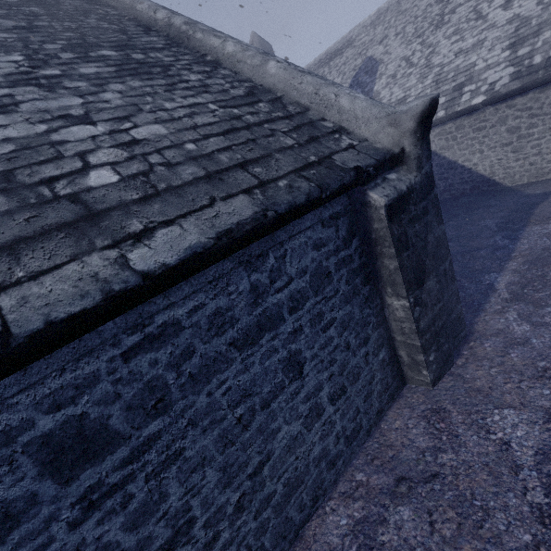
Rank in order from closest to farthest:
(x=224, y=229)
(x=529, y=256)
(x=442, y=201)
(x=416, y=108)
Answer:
(x=224, y=229)
(x=416, y=108)
(x=529, y=256)
(x=442, y=201)

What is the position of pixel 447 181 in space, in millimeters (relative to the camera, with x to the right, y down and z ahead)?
(6660, -3612, 11357)

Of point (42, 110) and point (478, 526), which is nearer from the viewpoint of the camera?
point (478, 526)

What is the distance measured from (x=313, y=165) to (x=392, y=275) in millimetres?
1506

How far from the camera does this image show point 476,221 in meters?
8.25

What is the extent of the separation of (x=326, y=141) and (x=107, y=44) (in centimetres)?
348

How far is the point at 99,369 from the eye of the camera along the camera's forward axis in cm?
182

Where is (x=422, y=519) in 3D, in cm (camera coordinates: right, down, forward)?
(130, 214, 256)

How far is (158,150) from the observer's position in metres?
2.73

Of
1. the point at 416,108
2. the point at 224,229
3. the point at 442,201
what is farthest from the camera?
the point at 442,201

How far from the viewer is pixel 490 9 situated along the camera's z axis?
34.1 feet

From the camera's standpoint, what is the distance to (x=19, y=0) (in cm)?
485

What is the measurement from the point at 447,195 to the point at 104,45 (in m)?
11.8

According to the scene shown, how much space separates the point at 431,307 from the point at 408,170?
5.47 ft

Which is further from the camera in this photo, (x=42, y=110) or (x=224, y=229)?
(x=42, y=110)

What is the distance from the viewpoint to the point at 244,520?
2.45 meters

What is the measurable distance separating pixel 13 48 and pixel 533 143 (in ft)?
41.0

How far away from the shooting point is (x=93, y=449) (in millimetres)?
1804

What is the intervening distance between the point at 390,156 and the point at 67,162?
3151 mm

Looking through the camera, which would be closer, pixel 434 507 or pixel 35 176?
pixel 35 176

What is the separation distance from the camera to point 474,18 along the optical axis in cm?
1076

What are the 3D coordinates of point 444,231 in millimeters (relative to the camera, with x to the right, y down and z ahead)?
(2222, -574, 3867)

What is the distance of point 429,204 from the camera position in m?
3.55
